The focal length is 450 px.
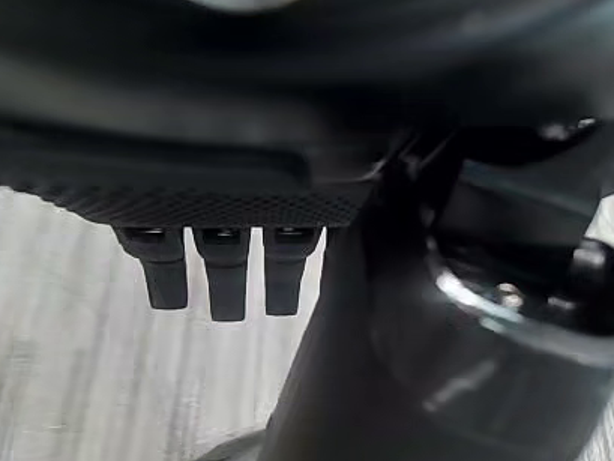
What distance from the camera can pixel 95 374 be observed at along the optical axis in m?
0.514

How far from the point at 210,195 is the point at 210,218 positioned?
1.4cm

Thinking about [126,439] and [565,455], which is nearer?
[565,455]

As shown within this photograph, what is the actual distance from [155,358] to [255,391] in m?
0.131

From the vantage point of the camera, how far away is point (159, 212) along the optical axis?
85 millimetres

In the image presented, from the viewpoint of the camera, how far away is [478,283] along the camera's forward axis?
2.56 inches

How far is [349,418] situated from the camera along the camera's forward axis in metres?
0.074

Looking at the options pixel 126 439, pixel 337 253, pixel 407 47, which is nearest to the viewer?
pixel 407 47

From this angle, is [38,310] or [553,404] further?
[38,310]

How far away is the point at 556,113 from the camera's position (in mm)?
62

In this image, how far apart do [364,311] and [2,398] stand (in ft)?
1.879

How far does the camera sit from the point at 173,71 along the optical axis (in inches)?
2.07

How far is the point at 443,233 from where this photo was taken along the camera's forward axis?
67mm

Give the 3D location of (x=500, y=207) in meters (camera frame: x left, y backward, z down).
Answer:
(-0.026, -0.063, -0.003)

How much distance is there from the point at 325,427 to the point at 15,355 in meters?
0.558

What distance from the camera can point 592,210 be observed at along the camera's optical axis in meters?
0.065

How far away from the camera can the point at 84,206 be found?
3.18 inches

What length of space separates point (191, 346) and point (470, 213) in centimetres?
53.5

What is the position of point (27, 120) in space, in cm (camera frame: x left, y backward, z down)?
(3.5, -5.7, -1.4)

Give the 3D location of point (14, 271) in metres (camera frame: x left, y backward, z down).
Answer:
(0.359, -0.533, 0.049)

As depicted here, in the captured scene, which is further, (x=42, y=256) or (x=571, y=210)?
(x=42, y=256)

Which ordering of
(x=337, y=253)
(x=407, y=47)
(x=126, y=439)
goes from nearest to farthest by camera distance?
1. (x=407, y=47)
2. (x=337, y=253)
3. (x=126, y=439)
